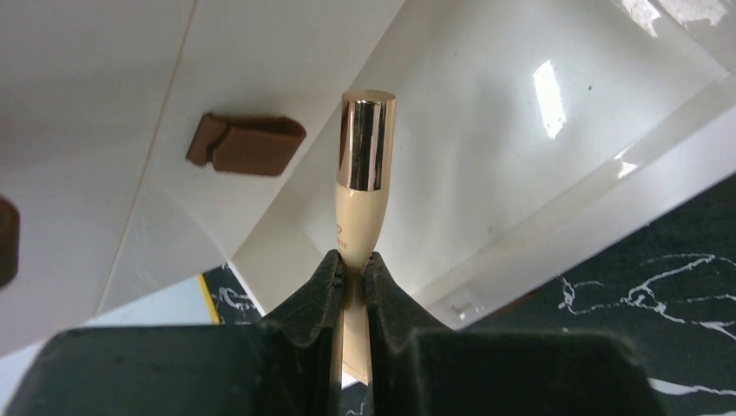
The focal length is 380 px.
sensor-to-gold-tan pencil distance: 10.7 cm
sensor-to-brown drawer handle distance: 11.9 cm
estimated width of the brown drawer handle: 2.0 cm
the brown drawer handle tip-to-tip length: 3.5 cm
